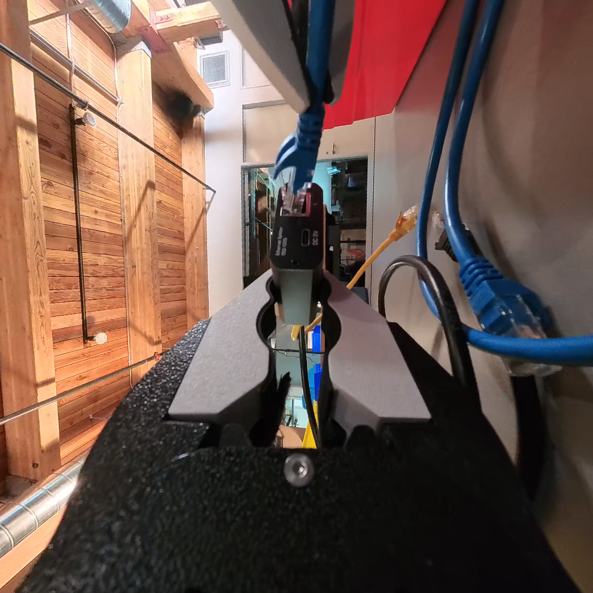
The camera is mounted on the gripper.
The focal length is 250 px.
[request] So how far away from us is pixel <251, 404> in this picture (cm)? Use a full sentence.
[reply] Pixel <251, 404> lies at roughly 6.9 cm from the camera.
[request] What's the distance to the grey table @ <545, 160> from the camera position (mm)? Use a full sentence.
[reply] The grey table @ <545, 160> appears at a camera distance of 78 mm.
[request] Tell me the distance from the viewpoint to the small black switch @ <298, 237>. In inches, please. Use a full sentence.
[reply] From the lens, the small black switch @ <298, 237> is about 4.0 in away.
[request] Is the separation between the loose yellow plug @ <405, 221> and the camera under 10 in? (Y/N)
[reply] Y
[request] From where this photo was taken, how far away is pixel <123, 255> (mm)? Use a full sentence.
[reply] The z-distance from the camera to pixel <123, 255> is 3152 mm.
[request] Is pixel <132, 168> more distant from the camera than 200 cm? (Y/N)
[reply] Y
